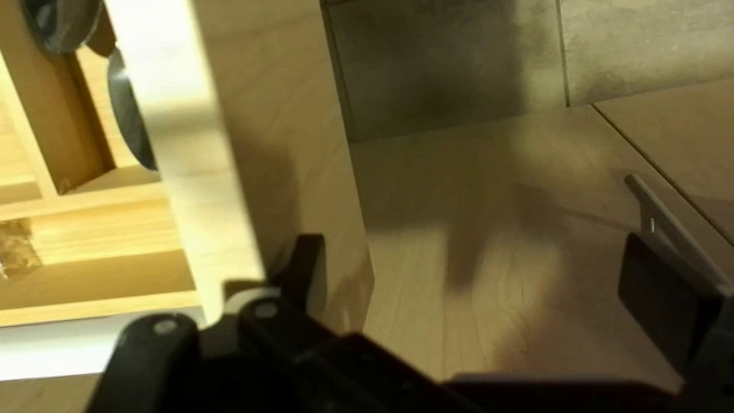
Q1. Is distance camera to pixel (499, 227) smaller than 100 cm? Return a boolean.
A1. True

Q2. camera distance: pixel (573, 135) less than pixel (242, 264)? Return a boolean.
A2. False

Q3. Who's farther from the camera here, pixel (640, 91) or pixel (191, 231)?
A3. Pixel (640, 91).

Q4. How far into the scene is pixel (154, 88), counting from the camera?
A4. 12.5 cm, roughly.

